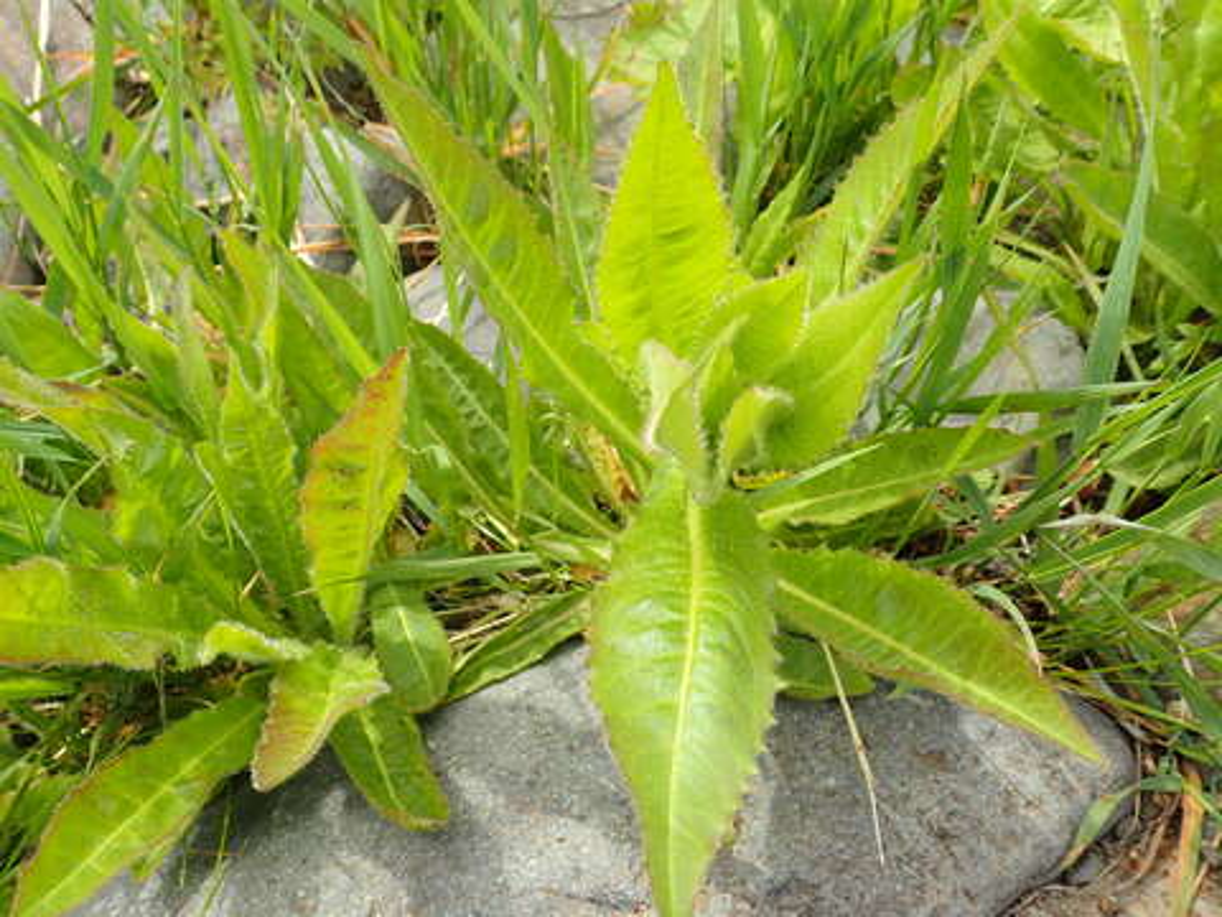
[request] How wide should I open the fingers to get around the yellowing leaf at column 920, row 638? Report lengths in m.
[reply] Around 0.035 m, I'd say.
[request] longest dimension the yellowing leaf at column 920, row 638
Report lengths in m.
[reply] It comes to about 0.126 m.
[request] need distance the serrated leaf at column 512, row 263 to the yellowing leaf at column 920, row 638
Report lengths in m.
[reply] Looks like 0.191 m.
